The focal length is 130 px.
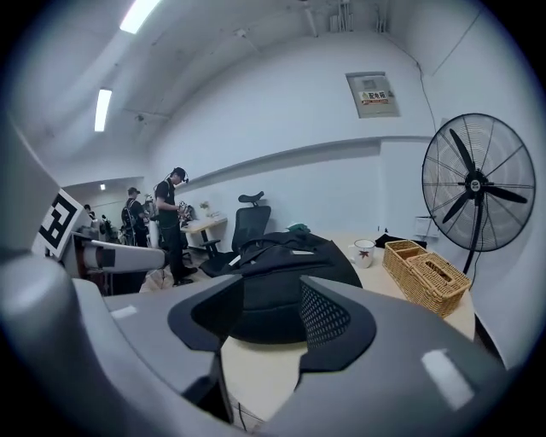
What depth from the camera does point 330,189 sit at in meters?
1.299

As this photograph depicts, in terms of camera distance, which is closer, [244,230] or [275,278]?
[275,278]

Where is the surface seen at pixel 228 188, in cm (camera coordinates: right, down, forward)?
(-68.7, -39.6, 188.7)

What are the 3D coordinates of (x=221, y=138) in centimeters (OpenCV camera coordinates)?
(-73.7, -107.5, 160.7)

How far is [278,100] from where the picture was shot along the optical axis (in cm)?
117.5

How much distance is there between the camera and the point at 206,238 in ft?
6.173

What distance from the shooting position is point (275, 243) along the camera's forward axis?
1.886ft

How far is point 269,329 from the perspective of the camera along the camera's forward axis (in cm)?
17.0

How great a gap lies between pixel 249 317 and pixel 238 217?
5.022 feet

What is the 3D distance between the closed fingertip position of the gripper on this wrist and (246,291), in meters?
0.130

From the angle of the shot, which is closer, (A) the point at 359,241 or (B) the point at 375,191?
(A) the point at 359,241

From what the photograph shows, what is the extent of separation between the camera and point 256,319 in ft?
0.551

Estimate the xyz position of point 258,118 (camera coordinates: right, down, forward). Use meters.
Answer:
(-0.179, -1.147, 1.323)

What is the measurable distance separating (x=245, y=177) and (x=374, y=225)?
5.584 feet

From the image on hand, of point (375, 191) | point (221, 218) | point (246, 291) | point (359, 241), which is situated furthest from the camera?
point (221, 218)

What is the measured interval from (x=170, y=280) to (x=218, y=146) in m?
2.290

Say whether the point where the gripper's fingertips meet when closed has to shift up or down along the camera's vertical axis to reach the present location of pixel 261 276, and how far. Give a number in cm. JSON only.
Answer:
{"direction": "down", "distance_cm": 6.6}

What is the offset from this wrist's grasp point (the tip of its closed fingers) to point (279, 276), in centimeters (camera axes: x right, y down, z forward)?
(1.9, 6.3, 11.5)

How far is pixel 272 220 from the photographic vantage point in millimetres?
1666

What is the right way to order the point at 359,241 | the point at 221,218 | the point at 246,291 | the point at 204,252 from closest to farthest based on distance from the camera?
the point at 246,291 → the point at 359,241 → the point at 221,218 → the point at 204,252

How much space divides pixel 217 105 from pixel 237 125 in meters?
0.672

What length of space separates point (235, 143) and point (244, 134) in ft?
0.589

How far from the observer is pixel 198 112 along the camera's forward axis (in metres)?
1.738

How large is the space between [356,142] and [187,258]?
128.62 inches

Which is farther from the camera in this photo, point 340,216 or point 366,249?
point 340,216

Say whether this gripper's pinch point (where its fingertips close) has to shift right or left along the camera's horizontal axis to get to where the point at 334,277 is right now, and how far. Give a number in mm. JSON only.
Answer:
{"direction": "right", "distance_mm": 114}

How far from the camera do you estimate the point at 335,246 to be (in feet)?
1.092
